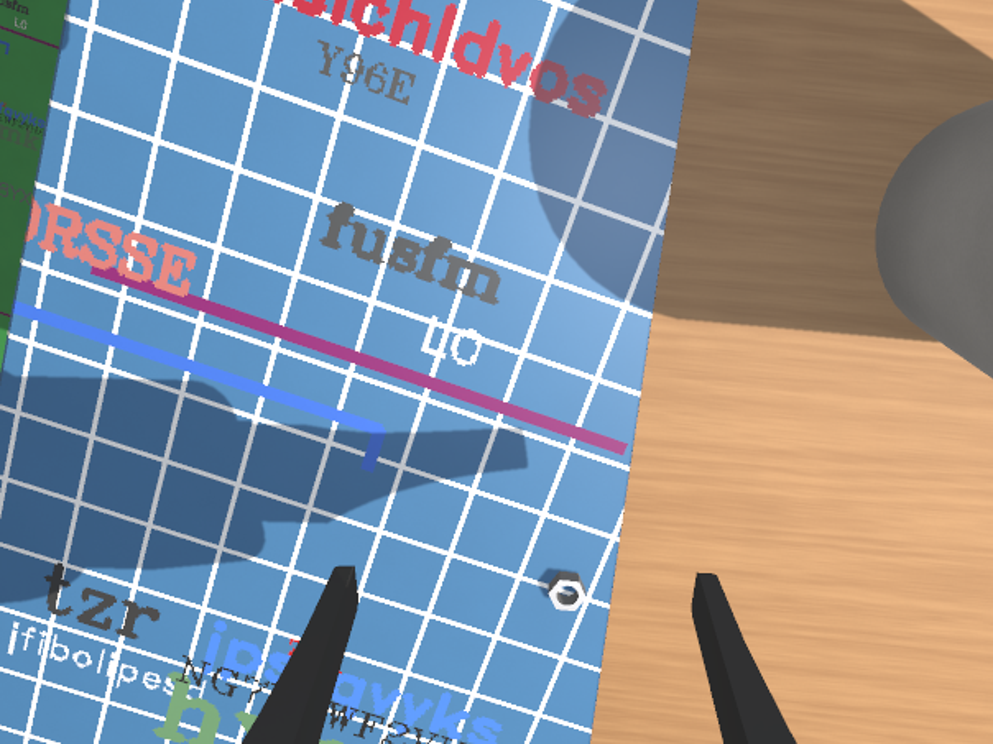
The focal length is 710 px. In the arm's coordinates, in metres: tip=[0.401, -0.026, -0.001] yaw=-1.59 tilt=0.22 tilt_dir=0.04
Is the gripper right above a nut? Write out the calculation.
Nut: pixel (569, 600)
Spot straight below the gripper: (529, 475)
Gap right in the image ≈ 0.013 m
Gap up in the image ≈ -0.039 m
Image right, in the arm's axes = (cos(yaw), sin(yaw)) = (cos(-1.59), sin(-1.59)) = (-0.019, -1.000)
Image up, in the arm's axes = (-sin(yaw), cos(yaw)) = (1.000, -0.019)
Move = gap right × image right + gap up × image up = 0.013 × (-0.019, -1.000) + (-0.039) × (1.000, -0.019) = (-0.039, -0.012) m
Goal = tip + move = (0.401, -0.026) + (-0.039, -0.012) = (0.362, -0.038) m
Length of the move = √((-0.039)² + (-0.012)²) = 0.041 m
Lined up (within 0.02 m)? 0.041 ≥ 0.02, so no
